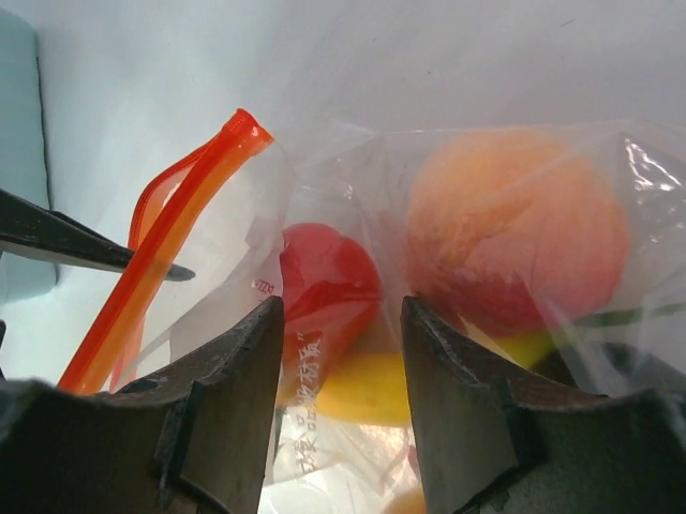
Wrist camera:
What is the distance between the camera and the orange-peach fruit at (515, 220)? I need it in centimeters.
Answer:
about 15.8 centimeters
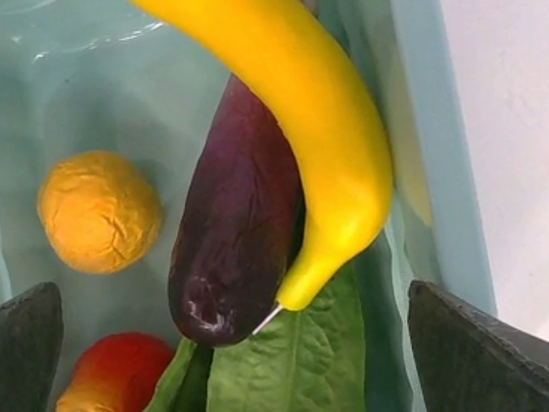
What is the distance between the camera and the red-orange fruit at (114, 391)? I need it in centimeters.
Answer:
about 25.5 centimeters
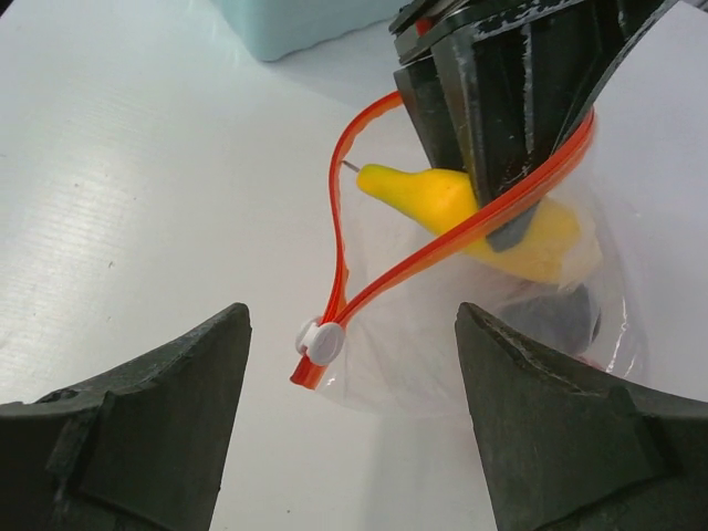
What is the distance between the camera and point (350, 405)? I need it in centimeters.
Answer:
about 28.2 centimeters
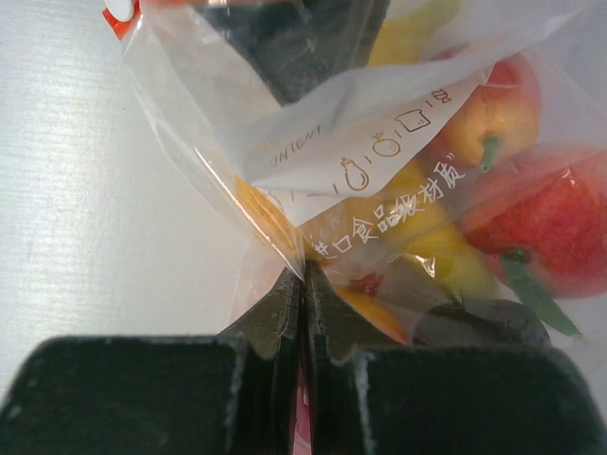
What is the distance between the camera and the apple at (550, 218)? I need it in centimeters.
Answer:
about 14.5 centimeters
